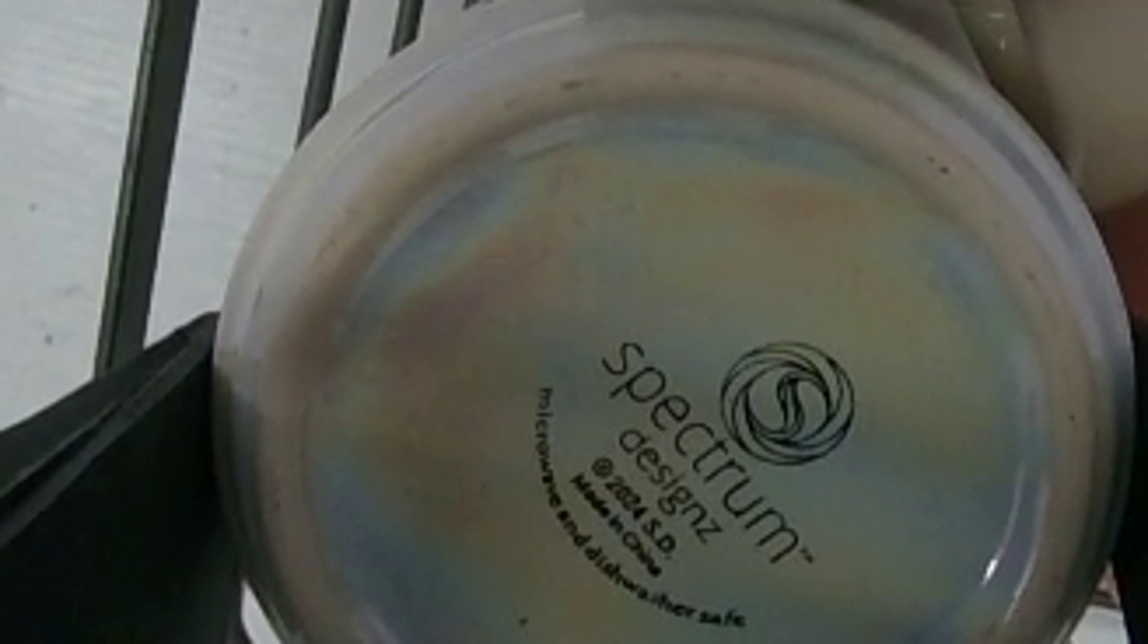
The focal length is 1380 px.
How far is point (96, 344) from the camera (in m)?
0.27
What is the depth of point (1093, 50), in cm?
13.9
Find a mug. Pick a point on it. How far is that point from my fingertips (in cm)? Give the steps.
Where the fingertips would meet: pixel (669, 306), depth ≈ 14.9 cm
Mug: pixel (673, 330), depth ≈ 11.7 cm
Ahead = object depth - fingertip depth = 11.7 - 14.9 = -3.2 cm
Right of the fingertips ≈ 0.1 cm
Down from the fingertips ≈ -0.2 cm
Distance = sqrt(ahead^2 + right^2 + down^2) = sqrt((-3.2)^2 + 0.1^2 + (-0.2)^2) = 3.2 cm
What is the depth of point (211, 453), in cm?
12.3
